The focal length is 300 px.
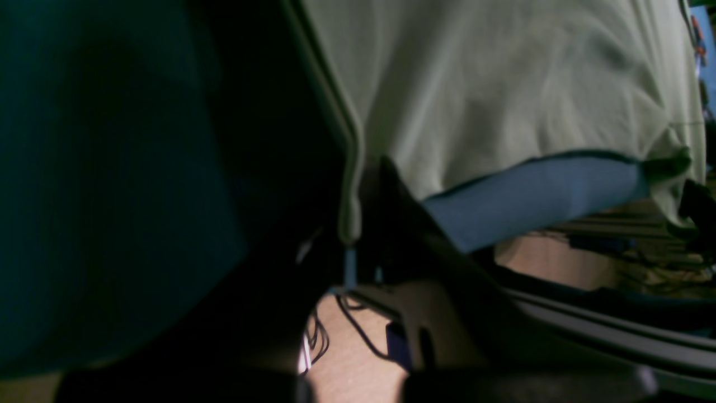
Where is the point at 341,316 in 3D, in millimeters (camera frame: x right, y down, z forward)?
(-71, 352, 957)

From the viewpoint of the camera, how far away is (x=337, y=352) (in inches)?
37.49

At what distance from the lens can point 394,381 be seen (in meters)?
1.070

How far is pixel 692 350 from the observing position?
19.7 centimetres

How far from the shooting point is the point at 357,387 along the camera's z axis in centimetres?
99.5

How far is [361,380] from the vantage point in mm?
1002

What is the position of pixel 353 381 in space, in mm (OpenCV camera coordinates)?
(-35, 574, 984)

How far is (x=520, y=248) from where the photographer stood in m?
1.543

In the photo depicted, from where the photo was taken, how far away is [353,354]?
0.981 meters

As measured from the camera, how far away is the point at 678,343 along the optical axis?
20.5 cm

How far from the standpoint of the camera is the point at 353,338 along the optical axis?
98.2 cm
